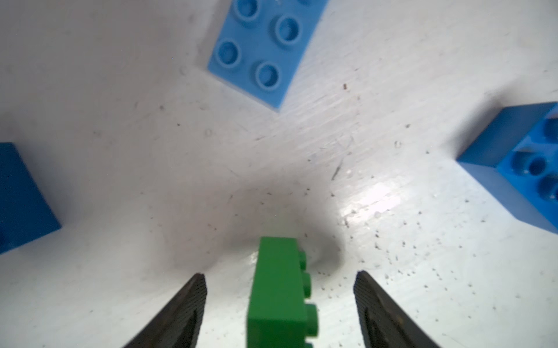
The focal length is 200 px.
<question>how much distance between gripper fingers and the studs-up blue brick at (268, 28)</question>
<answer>10.3 centimeters</answer>
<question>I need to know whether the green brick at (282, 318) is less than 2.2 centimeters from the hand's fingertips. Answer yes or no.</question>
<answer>no</answer>
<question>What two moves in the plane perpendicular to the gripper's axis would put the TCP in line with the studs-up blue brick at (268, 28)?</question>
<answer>left 0.4 centimeters, up 10.0 centimeters</answer>
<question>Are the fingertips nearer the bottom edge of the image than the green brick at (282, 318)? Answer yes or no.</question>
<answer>no</answer>
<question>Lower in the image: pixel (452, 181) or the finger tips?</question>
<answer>the finger tips</answer>
